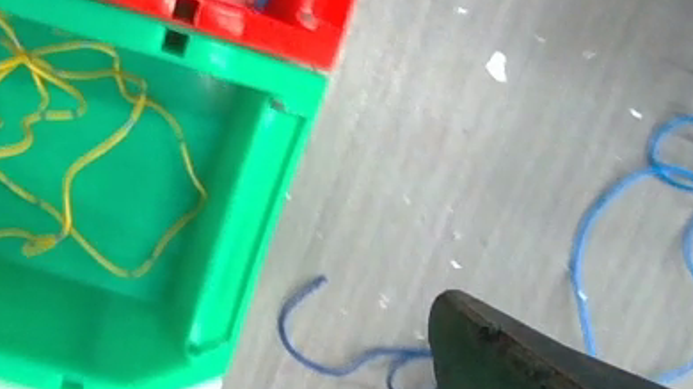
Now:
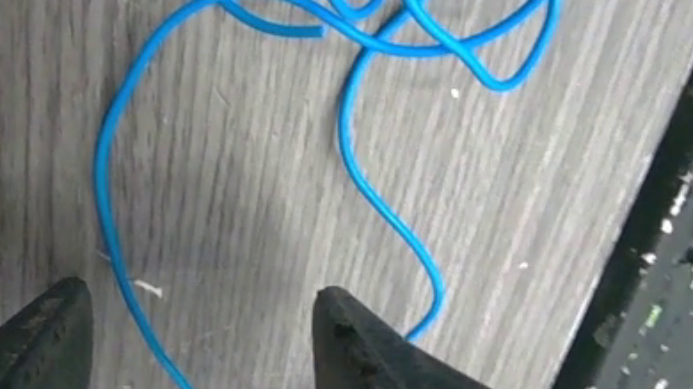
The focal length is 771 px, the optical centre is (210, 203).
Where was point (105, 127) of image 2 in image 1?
[595, 210]
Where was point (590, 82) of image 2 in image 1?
out of view
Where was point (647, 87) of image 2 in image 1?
out of view
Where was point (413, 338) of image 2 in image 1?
[690, 369]
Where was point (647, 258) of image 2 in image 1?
out of view
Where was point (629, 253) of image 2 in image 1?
out of view
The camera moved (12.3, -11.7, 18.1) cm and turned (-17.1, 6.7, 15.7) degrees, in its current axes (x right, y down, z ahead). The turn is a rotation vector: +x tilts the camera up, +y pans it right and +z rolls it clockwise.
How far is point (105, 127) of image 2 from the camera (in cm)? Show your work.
Match in image 1: (595, 210)
Lens distortion: small
Corrected for the turn = (595, 210) rotated by (17.1, -6.7, -15.7) degrees = (464, -114)
Disparity in x = 464 - 105 = 359 px
Pixels from centre = 464 - 210 = 254 px
Depth = (focal length × move right - pixels from centre × move ahead) / disparity = (771 × 12.3 - 254 × 18.1) / 359 = (9483.3 - 4597.4) / 359 = 4885.9 / 359 = 13.6 cm
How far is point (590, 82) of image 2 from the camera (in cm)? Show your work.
Match in image 1: out of view, so can't triangulate
Depth by eye ≈ 16.0 cm
